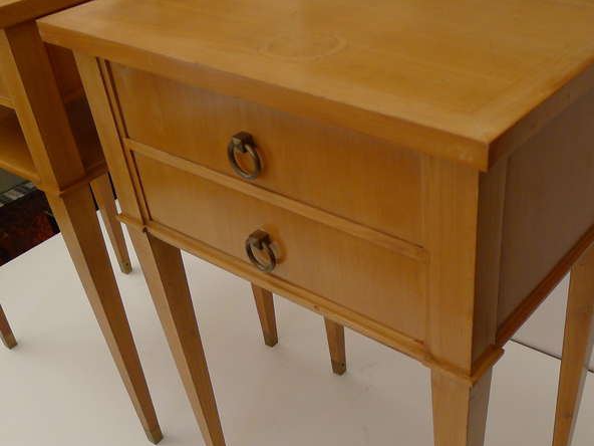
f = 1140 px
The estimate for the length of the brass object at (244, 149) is 2 inches.
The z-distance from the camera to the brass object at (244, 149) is 44 inches.
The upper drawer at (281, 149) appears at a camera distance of 43 inches.
